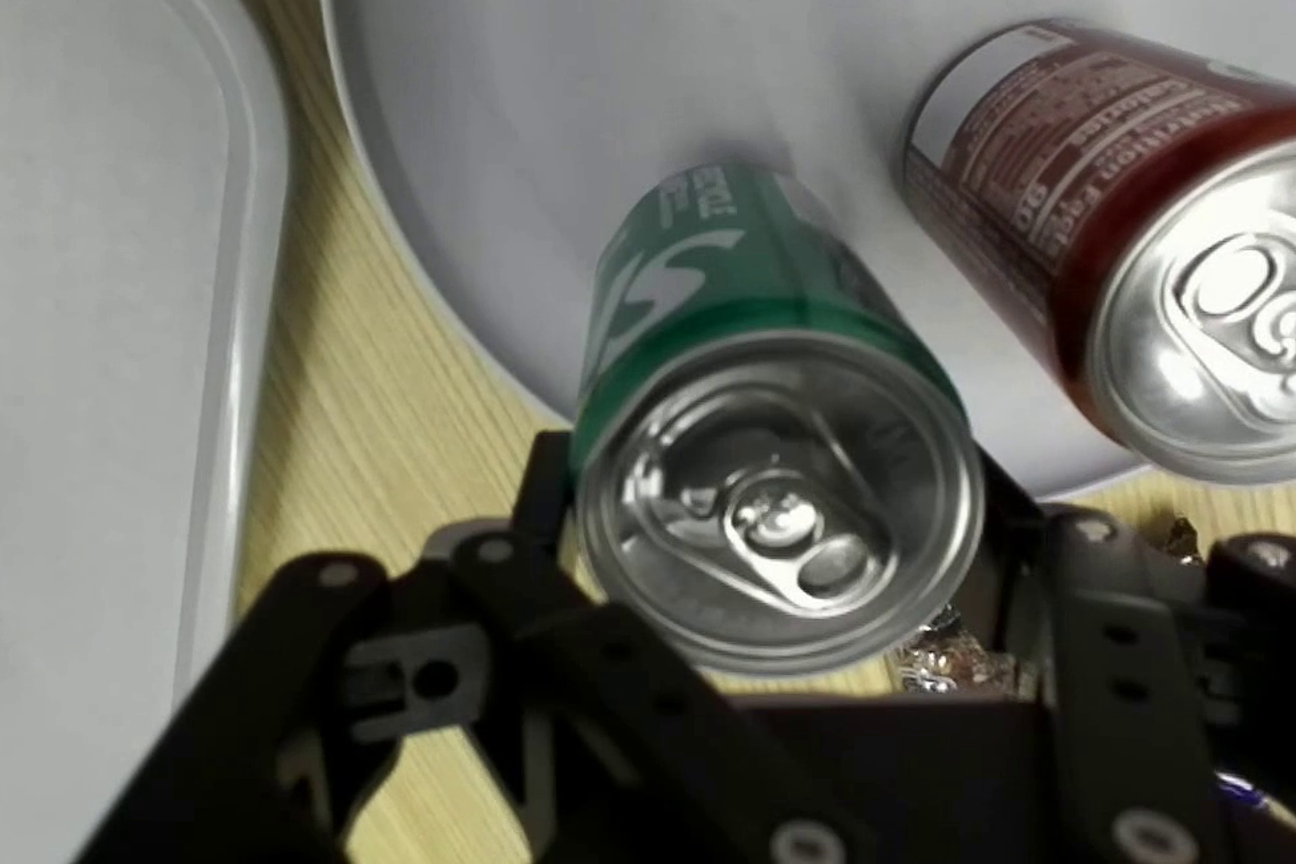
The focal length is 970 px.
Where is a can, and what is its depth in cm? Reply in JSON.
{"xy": [1156, 193], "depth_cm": 13.3}
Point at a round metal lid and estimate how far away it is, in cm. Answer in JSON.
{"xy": [1251, 320], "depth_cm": 13.6}
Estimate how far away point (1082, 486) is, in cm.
25.2
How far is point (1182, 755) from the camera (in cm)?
7.7
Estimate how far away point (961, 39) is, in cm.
22.0
